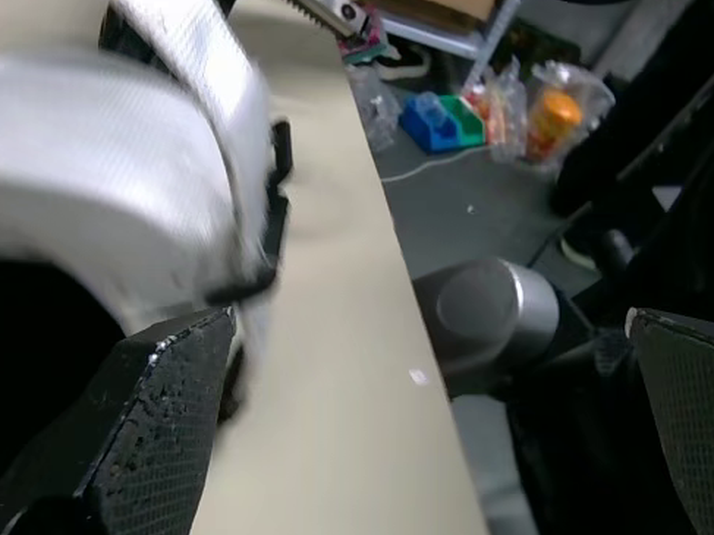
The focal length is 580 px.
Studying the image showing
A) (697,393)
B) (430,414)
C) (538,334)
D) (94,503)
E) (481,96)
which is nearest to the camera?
(94,503)

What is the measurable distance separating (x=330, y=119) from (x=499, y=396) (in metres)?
0.255

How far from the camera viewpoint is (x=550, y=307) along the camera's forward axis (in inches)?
15.60

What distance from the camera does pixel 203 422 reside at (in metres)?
0.086

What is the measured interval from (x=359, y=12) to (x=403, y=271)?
9.9 cm

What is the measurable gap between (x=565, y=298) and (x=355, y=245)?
236 mm

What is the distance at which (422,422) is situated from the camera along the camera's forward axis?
185 mm

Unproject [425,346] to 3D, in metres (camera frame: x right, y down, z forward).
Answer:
(0.025, 0.029, 0.207)

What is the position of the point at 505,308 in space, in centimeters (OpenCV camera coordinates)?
(10.1, 2.8, 38.8)

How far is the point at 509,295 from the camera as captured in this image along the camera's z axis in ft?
1.283

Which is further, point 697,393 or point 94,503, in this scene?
point 697,393

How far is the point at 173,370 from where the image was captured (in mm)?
75

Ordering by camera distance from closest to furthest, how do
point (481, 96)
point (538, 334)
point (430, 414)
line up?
point (430, 414) → point (538, 334) → point (481, 96)

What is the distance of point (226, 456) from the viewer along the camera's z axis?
0.512 feet

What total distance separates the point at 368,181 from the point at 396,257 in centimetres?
4.5

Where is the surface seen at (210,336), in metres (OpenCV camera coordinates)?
(-0.023, 0.011, 0.091)

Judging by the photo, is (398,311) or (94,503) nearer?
(94,503)

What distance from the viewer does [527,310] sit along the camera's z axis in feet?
1.261

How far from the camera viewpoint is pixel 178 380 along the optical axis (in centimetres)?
7.6

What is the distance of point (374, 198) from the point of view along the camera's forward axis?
253 millimetres

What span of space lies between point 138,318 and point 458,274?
333 mm
